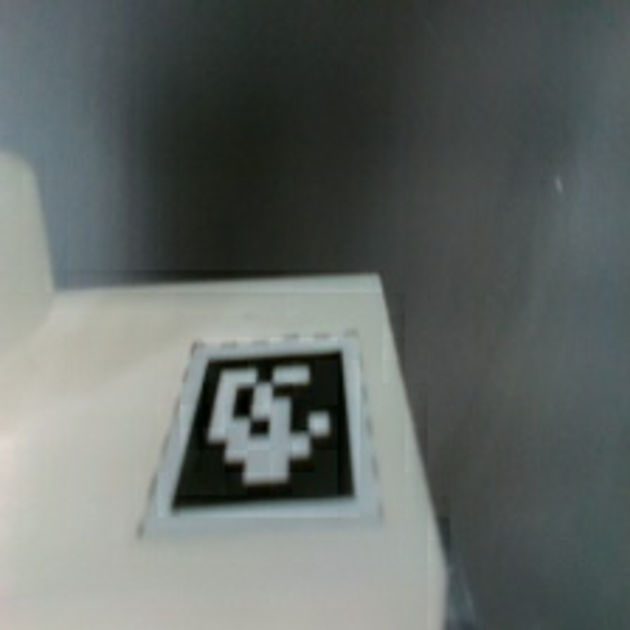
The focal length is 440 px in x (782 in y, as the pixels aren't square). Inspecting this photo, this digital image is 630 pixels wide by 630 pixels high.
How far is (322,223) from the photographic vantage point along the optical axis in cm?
13.5

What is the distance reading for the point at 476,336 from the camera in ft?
0.474

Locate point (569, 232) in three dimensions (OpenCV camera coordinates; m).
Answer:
(0.078, -0.014, 0.139)

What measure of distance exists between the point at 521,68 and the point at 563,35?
0.042ft

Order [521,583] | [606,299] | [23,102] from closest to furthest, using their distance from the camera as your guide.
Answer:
[23,102] < [606,299] < [521,583]

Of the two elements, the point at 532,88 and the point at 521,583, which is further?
the point at 521,583

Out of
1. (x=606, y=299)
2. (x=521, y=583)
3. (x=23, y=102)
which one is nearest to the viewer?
(x=23, y=102)

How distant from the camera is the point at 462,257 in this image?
139mm

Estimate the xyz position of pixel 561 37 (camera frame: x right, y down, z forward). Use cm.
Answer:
(6.9, -4.4, 12.8)

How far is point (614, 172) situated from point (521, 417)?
2.03 inches

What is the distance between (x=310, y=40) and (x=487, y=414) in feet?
0.295

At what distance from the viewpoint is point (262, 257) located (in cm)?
13.5

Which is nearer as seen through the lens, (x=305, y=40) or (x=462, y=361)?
(x=305, y=40)

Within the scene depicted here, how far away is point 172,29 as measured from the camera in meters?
0.122

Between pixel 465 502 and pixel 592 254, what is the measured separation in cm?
6.1

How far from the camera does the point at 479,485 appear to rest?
156 mm

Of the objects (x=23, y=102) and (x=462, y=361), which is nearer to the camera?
(x=23, y=102)

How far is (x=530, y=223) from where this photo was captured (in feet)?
0.453

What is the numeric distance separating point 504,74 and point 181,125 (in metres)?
0.093

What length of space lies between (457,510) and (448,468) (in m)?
0.011

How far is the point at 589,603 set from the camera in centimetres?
16.9

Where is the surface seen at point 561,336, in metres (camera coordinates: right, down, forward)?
(0.079, 0.005, 0.146)

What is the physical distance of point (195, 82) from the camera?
12.5 cm
